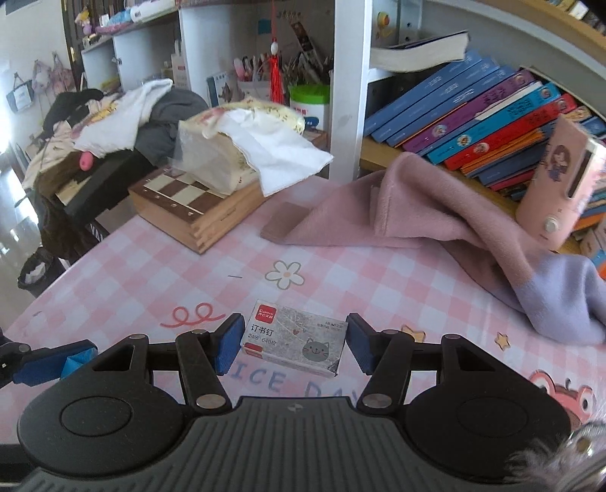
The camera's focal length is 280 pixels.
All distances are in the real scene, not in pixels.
Any idea how far the spot at pixel (319, 388) is from the spot at pixel (218, 120)?
Answer:
26 cm
Tell me how far into the scene the spot at pixel (237, 308) sits, measured from the camera.
Answer:
26 cm
What depth does the camera see the spot at pixel (106, 180) at?
Answer:
41 cm
Can you tell me which is farther away, the spot at pixel (218, 120) or the spot at pixel (319, 388)?
Answer:
the spot at pixel (218, 120)
Need depth of the spot at pixel (286, 193) from the camera.
Answer:
38 cm
What depth would a depth sensor at the camera report for the spot at pixel (420, 460)?
Answer:
4 cm
